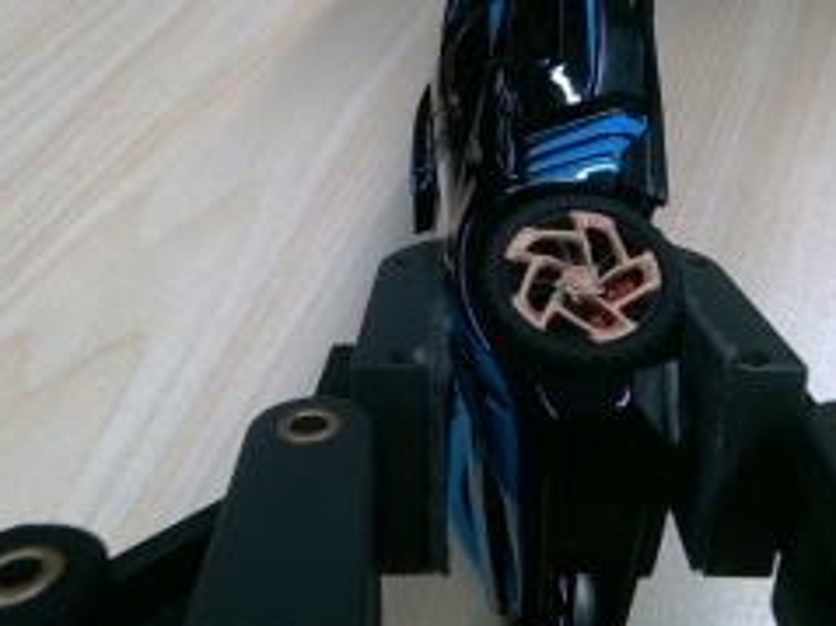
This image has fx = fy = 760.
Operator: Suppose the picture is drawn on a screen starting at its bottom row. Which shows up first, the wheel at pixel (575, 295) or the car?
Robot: the wheel
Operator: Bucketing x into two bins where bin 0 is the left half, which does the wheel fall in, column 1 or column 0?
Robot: column 1
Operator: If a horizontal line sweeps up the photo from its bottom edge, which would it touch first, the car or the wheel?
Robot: the wheel
